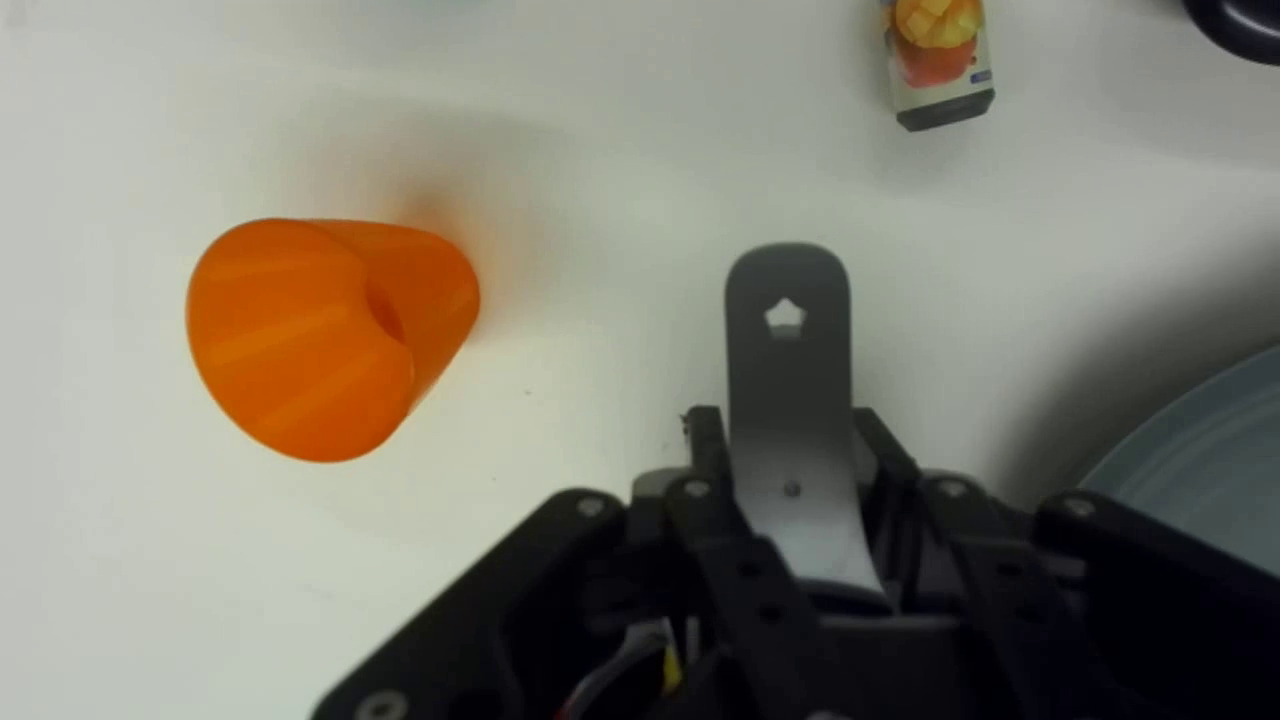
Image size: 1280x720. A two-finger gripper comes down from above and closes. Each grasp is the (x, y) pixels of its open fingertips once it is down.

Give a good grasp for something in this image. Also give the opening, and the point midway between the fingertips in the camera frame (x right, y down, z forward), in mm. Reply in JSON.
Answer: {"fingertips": [[285, 200], [411, 439]], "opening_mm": 90, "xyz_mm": [-100, -13, 251]}

